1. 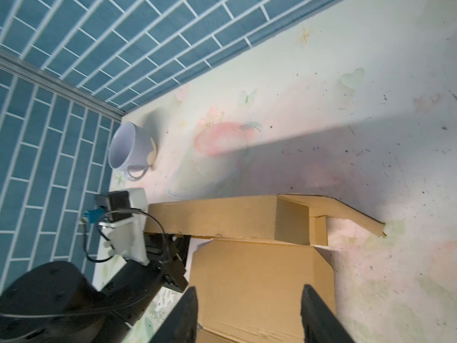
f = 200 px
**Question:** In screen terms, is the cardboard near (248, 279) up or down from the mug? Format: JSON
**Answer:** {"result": "down"}

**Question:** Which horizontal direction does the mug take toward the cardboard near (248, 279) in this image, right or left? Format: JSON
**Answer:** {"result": "right"}

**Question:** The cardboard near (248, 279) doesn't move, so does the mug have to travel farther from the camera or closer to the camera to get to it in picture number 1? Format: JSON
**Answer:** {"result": "closer"}

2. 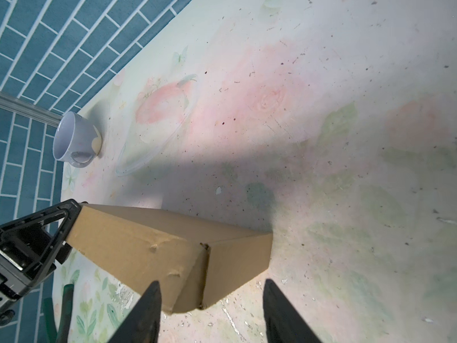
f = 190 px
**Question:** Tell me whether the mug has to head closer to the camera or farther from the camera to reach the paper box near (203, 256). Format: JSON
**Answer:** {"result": "closer"}

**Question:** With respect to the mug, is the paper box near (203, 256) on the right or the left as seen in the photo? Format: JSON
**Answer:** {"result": "right"}

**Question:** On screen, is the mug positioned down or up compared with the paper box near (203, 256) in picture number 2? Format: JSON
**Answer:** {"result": "up"}

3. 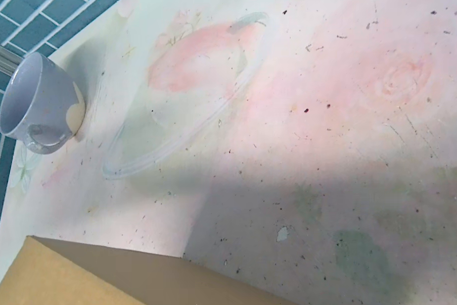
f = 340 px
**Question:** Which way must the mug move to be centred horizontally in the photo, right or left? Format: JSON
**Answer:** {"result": "right"}

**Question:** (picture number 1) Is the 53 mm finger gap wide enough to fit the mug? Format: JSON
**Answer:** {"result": false}

